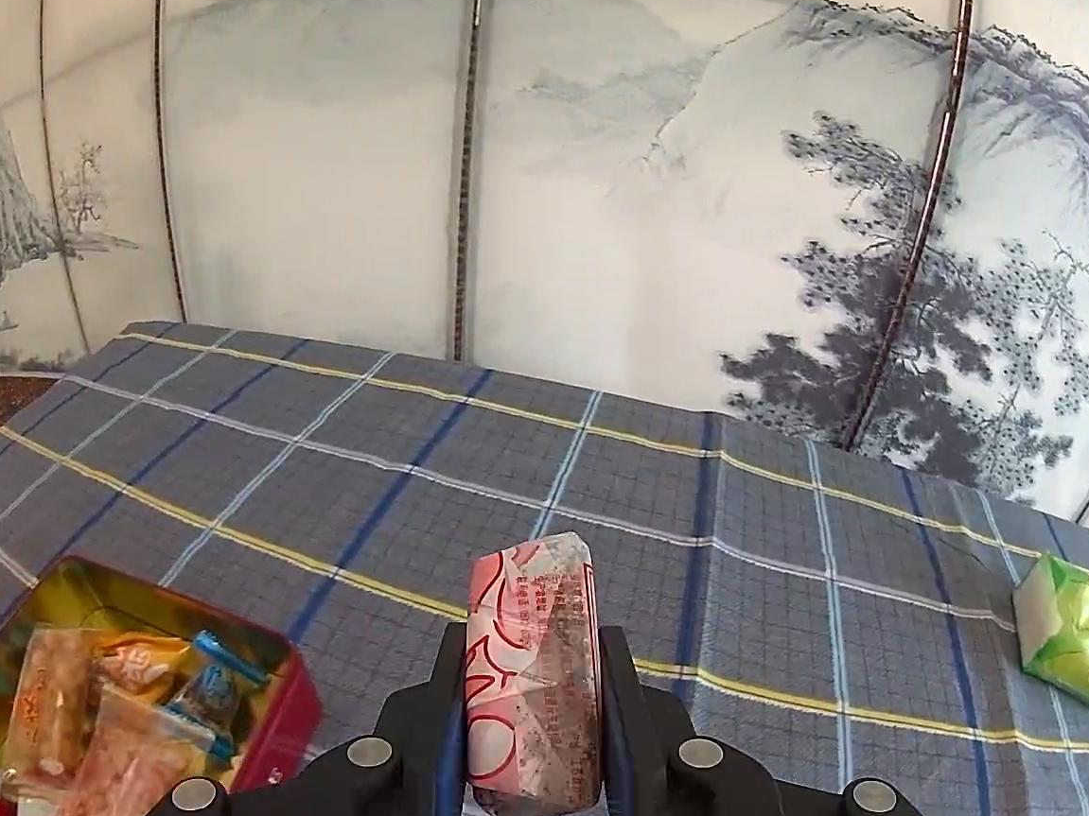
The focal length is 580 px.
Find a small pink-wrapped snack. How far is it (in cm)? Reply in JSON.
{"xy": [530, 628], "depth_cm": 10.8}
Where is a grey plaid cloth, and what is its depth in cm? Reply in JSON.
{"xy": [824, 602], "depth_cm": 35.0}
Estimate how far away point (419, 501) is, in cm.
39.8
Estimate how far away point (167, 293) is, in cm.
79.5
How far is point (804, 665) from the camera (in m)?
0.312
